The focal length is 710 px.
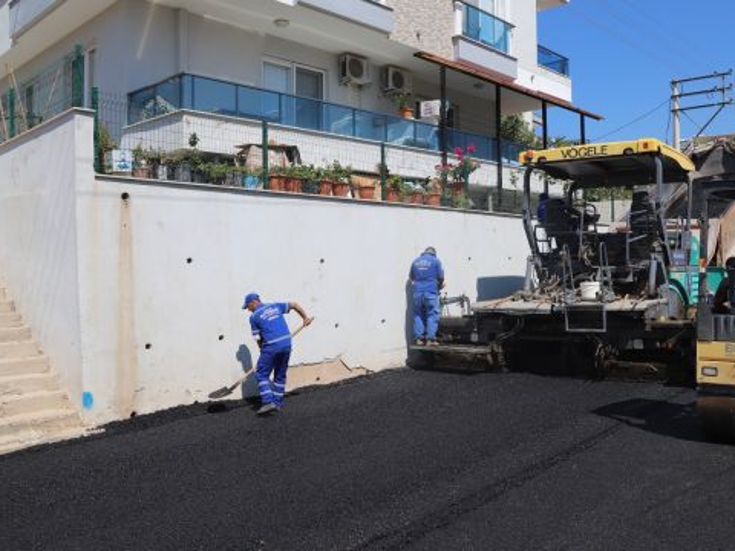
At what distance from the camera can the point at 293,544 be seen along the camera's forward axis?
14.5ft

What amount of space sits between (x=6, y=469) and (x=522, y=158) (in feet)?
23.0

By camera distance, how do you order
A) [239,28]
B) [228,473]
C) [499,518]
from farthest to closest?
1. [239,28]
2. [228,473]
3. [499,518]

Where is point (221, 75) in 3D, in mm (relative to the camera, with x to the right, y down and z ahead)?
(-2872, -3948, 14313)

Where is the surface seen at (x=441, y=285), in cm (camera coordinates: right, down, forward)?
(116, 15, 1099)

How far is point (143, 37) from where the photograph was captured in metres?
13.5

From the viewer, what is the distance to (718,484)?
16.6 feet

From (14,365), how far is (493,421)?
524cm

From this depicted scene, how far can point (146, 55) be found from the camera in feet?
44.4

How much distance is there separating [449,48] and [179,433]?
1310 centimetres

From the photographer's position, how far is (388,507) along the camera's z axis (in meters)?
4.92

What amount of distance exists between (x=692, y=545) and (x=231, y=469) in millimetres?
3604

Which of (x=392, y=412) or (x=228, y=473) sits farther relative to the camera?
(x=392, y=412)

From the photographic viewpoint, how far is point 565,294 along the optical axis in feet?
30.0

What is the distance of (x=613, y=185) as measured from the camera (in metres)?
10.2

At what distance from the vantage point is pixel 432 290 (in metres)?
10.9

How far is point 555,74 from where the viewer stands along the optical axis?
22.2 metres

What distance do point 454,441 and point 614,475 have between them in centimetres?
158

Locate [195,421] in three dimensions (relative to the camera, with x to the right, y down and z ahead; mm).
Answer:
(-1824, 1557, 7733)

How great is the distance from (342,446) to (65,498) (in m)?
2.27

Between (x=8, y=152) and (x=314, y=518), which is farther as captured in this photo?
(x=8, y=152)

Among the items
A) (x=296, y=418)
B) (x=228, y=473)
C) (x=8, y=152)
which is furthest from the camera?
(x=8, y=152)

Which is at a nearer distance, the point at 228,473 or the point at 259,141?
the point at 228,473
